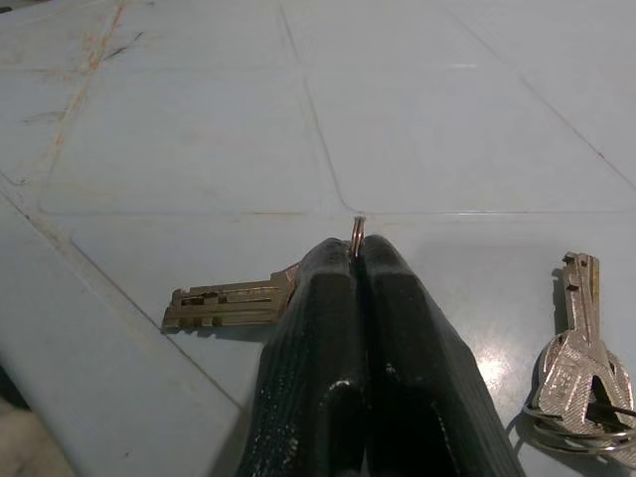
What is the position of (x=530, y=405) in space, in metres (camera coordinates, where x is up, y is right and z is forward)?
(-0.040, 0.050, 0.091)

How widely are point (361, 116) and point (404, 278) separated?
107 mm

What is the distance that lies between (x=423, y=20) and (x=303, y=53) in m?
0.088

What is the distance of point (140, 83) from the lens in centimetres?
19.0

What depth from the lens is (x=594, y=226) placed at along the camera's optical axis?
12.8cm

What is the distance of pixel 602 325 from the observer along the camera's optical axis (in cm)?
10.3

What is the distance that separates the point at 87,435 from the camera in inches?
3.38

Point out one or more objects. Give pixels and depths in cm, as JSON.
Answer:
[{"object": "keys", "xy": [226, 302], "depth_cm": 10.7}]

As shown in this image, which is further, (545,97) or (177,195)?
(545,97)

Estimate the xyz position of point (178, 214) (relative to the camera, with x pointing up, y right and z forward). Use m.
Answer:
(0.007, -0.045, 0.131)

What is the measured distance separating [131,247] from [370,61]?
15.3 centimetres

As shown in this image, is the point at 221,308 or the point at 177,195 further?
the point at 177,195

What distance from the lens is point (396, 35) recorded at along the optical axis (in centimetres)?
23.0

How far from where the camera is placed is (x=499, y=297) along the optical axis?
0.110m

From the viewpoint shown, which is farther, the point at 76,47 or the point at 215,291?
the point at 76,47

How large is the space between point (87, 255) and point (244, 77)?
11.7 cm

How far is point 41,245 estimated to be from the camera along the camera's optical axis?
0.402ft

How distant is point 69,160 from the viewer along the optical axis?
0.496ft
